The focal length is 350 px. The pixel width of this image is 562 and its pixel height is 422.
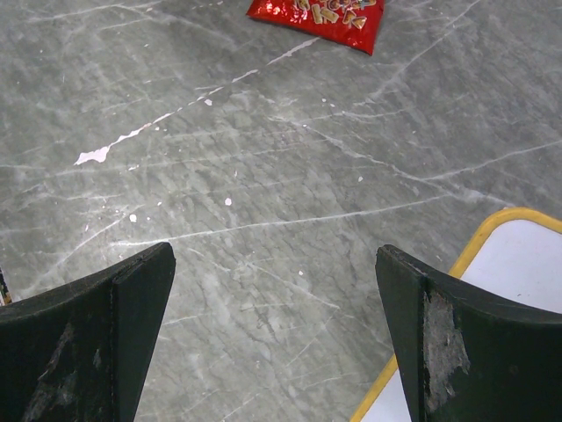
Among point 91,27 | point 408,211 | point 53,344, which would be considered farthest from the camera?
point 91,27

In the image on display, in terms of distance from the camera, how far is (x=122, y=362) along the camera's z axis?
100 millimetres

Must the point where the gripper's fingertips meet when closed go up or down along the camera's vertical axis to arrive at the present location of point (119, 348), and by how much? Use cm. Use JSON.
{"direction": "down", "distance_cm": 2.3}

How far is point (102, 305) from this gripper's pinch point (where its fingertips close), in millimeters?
76

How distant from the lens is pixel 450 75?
36.4 centimetres

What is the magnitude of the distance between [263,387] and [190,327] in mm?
83

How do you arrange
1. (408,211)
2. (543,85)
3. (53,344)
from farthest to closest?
(543,85)
(408,211)
(53,344)

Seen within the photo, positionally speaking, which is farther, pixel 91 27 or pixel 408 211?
pixel 91 27

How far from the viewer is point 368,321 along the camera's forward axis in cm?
30.8

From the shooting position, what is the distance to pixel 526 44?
0.370 m

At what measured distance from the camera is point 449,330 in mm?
87

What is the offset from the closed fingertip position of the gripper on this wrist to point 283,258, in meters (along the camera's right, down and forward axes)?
(-0.001, 0.030, 0.174)

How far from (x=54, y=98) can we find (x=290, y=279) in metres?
0.322

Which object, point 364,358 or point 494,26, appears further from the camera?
point 494,26

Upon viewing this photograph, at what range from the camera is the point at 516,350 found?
2.44 inches

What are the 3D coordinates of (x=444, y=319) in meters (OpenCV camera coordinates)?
(0.041, 0.029, 0.089)

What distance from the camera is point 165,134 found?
0.358 metres

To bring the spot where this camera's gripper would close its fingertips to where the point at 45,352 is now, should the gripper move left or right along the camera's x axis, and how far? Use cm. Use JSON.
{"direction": "left", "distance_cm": 4.5}

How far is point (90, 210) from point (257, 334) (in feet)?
0.674

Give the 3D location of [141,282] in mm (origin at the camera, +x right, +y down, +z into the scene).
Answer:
(-48, 24, 113)

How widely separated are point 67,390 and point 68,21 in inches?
18.18

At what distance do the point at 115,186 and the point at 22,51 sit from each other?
0.683 ft

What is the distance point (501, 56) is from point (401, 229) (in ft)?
0.733

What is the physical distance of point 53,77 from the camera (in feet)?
1.247

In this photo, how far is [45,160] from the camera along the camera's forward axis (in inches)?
14.03

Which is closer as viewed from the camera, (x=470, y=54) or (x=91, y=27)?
(x=470, y=54)

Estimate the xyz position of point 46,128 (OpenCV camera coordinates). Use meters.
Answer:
(-0.258, -0.085, 0.365)
